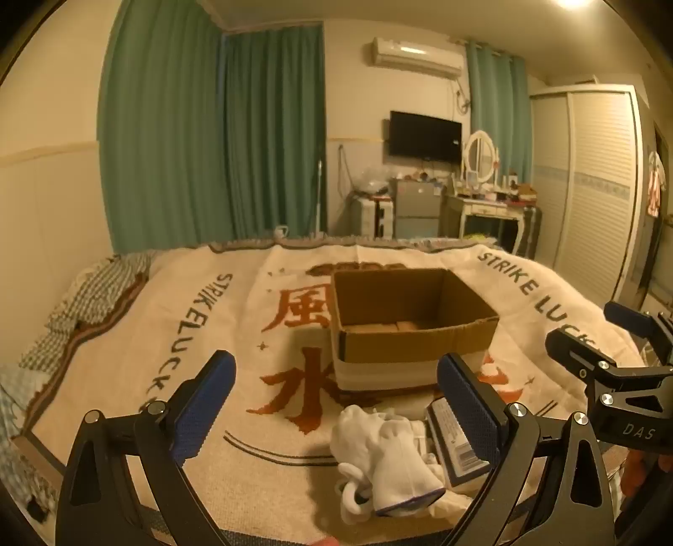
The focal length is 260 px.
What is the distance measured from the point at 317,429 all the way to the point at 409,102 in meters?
2.476

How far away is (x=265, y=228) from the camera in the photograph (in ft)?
7.639

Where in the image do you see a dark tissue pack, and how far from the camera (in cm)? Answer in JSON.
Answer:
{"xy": [453, 436], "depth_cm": 20.4}

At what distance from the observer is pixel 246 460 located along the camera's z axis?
0.216 m

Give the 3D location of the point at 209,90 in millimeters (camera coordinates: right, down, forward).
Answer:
(-977, -1524, 1463)

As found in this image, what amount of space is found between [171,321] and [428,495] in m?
0.453

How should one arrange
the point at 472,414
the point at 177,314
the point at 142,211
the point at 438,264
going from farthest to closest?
the point at 142,211, the point at 438,264, the point at 177,314, the point at 472,414

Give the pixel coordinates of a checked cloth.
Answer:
[87,302]

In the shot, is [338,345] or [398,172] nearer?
[338,345]

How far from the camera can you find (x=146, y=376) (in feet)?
0.951

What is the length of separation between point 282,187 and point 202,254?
169.4 centimetres

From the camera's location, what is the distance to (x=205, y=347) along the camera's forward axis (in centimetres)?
36.8

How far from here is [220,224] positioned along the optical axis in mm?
1953

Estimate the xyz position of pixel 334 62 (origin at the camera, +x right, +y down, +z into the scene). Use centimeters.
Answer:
(1.5, -195.3, 169.0)

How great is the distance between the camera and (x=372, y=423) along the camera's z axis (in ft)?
0.705

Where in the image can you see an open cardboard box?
(414,324)

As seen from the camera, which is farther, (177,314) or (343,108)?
(343,108)

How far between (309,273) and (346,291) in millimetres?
214

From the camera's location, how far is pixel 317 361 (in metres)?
0.388

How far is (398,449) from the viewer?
18.4cm
